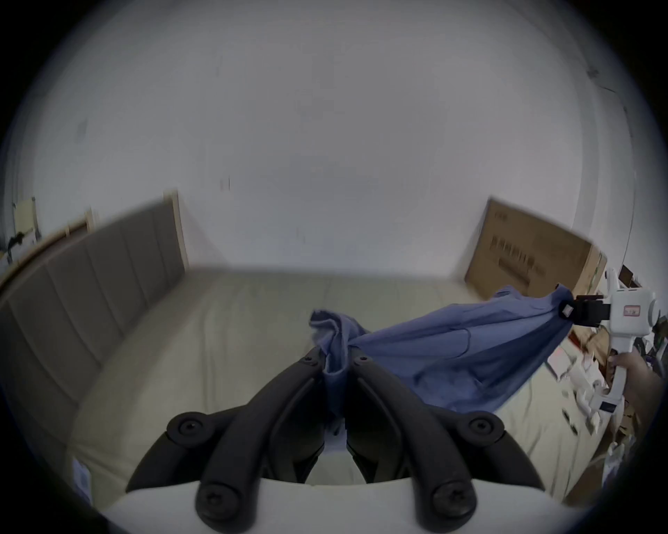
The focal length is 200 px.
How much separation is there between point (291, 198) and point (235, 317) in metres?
0.520

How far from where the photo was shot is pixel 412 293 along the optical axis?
0.635 m

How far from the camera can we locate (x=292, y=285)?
0.609 meters

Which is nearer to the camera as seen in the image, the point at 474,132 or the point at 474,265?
the point at 474,132

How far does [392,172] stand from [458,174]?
32.6 centimetres

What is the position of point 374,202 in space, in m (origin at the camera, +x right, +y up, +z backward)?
(0.169, 0.274, -0.789)

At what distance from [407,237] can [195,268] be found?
913 mm

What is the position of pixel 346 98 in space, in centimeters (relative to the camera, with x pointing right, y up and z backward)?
(4.4, 62.8, -55.8)

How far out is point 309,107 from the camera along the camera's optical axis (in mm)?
572

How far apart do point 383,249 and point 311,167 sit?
486mm

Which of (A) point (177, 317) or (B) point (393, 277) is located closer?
(A) point (177, 317)

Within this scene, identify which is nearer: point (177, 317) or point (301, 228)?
point (177, 317)

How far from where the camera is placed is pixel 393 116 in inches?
23.50

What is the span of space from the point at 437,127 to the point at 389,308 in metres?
0.749

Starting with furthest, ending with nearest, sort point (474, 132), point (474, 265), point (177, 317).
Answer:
1. point (474, 265)
2. point (474, 132)
3. point (177, 317)

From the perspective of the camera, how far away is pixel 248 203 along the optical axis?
76.2 centimetres

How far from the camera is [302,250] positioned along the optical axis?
2.927ft

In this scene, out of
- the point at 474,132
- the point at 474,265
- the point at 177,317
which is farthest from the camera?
the point at 474,265

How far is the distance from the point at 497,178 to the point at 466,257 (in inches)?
18.32

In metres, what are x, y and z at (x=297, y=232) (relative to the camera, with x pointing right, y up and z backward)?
(-0.162, 0.154, -0.848)

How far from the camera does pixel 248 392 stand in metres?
0.302

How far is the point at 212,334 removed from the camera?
39.9cm

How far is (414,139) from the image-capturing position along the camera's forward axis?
2.118ft
